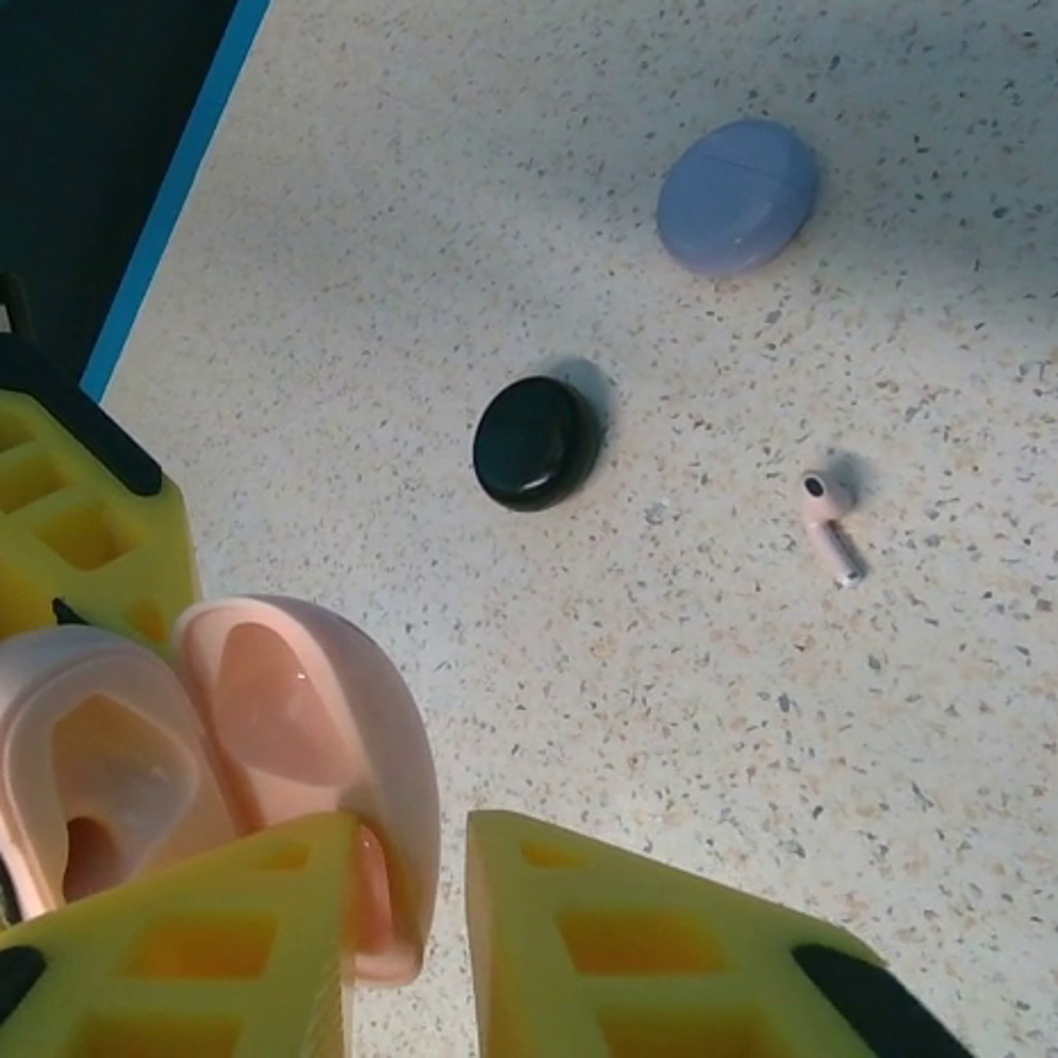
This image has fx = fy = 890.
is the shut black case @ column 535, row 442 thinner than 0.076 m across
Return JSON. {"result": true}
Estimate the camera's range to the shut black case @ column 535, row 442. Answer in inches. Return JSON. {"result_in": 12.2}
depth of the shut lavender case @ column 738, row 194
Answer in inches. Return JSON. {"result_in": 10.7}
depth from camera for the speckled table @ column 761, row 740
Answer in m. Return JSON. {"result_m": 0.251}
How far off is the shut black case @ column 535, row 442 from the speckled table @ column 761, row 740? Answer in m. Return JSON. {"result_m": 0.121}
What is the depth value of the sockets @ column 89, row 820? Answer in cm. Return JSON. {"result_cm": 8.6}
